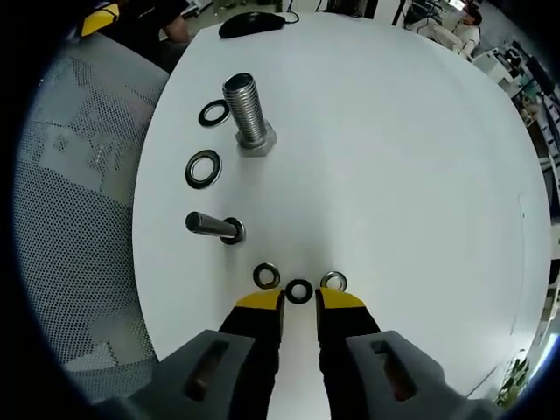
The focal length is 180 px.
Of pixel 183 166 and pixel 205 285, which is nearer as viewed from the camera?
pixel 205 285

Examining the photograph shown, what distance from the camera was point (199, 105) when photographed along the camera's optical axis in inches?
6.23

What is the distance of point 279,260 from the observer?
127 mm

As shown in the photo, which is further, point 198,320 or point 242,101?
point 198,320

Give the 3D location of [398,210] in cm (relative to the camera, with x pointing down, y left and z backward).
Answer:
(0.2, -8.6, -13.4)

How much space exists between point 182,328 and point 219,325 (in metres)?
0.040

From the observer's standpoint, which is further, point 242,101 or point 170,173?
point 170,173

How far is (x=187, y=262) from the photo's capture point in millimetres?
126

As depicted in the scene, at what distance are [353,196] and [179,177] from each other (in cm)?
14.8

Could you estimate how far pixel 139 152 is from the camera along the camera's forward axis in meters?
0.169

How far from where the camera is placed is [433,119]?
0.509 feet

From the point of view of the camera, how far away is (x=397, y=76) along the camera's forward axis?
0.169m

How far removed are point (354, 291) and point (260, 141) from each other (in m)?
0.132

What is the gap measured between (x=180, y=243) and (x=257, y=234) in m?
0.067

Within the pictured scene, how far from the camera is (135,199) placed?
0.138 metres

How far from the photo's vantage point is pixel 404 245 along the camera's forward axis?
12.8 cm

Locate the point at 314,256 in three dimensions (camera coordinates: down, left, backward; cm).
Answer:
(3.4, -1.5, -12.7)

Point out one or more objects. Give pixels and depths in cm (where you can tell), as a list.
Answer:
- small dark washer (299, 291): 12.2 cm
- large threaded stud (246, 109): 9.5 cm
- white table (394, 157): 14.3 cm
- smaller bolt (213, 227): 8.6 cm
- grey mesh chair (80, 227)
